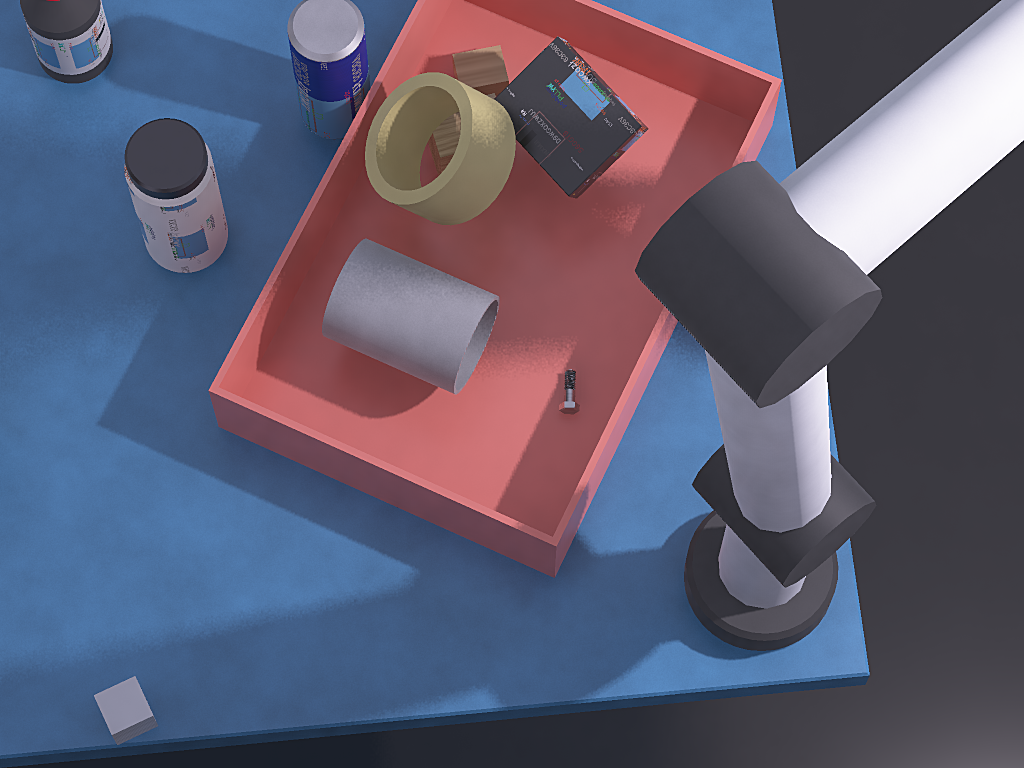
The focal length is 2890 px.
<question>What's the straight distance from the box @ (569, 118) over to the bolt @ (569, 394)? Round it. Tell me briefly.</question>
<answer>Approximately 0.2 meters.</answer>
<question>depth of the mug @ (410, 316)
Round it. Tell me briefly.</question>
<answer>Looks like 2.0 meters.</answer>
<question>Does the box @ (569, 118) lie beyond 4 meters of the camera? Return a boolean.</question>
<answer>False</answer>
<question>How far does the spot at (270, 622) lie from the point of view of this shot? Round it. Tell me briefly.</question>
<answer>Close to 2.0 meters.</answer>
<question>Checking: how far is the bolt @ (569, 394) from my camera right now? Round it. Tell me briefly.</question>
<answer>The depth is 2.0 meters.</answer>
